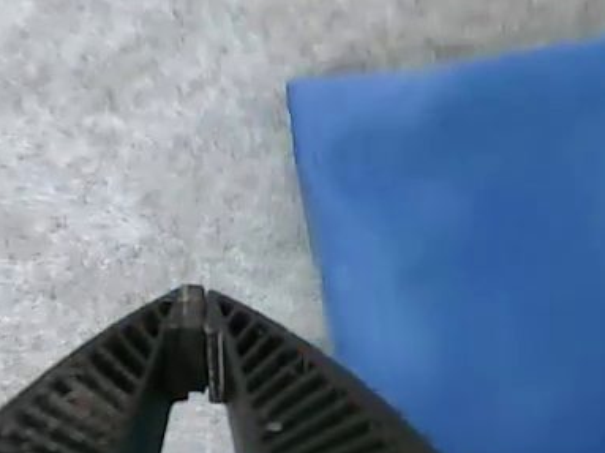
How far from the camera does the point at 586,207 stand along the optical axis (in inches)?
7.20

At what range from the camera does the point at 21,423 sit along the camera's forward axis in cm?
9.0

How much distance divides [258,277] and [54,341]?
0.05 metres

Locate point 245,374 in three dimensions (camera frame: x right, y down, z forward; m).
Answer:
(-0.008, 0.021, 0.105)

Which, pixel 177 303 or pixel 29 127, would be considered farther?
pixel 29 127

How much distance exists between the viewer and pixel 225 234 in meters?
0.18

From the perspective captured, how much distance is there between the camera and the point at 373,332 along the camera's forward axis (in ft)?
0.58

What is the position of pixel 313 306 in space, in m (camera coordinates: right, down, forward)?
(0.003, 0.020, 0.181)

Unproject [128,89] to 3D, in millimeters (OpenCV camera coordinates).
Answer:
(-42, -33, 170)

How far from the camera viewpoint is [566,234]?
183 millimetres

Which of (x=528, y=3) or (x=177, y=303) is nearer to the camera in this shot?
(x=177, y=303)

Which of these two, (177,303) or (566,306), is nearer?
(177,303)

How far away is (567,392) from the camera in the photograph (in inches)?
7.31

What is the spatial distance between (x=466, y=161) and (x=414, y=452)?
10.0 centimetres

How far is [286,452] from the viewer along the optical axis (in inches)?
3.52

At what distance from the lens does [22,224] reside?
168mm

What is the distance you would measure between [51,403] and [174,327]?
25mm

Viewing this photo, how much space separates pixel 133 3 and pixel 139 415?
0.11m

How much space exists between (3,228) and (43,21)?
0.166 ft

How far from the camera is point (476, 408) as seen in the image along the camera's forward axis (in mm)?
182

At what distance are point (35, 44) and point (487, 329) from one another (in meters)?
0.13
